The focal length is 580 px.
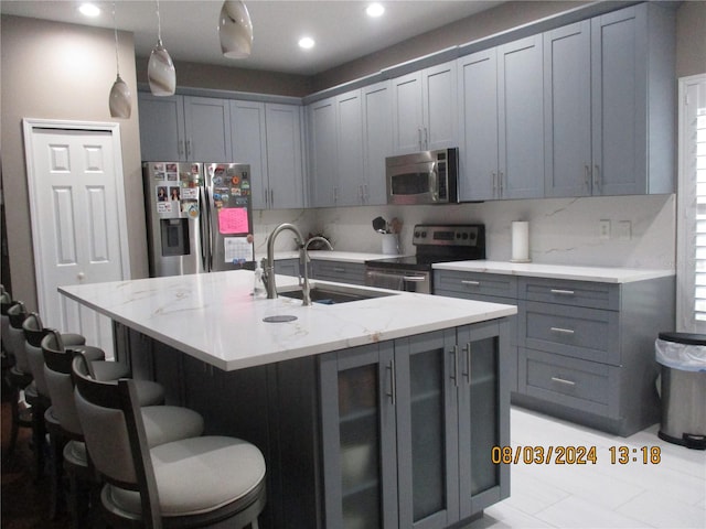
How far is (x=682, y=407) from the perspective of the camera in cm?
307

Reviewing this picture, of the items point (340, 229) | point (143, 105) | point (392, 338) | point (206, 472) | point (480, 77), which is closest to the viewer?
point (206, 472)

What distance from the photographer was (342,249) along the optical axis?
6.07 m

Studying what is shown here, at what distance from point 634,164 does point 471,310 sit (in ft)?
5.30

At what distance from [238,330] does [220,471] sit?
0.54m

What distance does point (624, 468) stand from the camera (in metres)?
2.87

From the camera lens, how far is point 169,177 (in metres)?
4.71

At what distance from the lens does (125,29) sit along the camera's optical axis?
4.46 metres

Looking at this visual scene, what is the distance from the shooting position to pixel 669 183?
3.30 m

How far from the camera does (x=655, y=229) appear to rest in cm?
343

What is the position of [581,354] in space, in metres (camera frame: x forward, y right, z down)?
(3.31, 1.30, 0.51)

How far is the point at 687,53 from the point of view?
3262mm

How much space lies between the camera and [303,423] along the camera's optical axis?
6.16 ft

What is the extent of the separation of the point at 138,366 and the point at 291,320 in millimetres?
1388

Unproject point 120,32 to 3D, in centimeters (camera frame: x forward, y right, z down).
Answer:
(450, -180, -180)

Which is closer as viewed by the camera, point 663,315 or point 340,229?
point 663,315

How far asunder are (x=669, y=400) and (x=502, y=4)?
293cm

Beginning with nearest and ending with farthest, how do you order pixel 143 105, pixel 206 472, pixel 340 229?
pixel 206 472 < pixel 143 105 < pixel 340 229

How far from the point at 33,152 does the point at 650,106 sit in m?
4.07

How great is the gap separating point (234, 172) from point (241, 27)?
291cm

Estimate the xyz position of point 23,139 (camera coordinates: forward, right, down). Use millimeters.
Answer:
(4176, -2364, -899)

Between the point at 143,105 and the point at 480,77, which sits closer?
the point at 480,77

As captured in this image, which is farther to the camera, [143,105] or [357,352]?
[143,105]
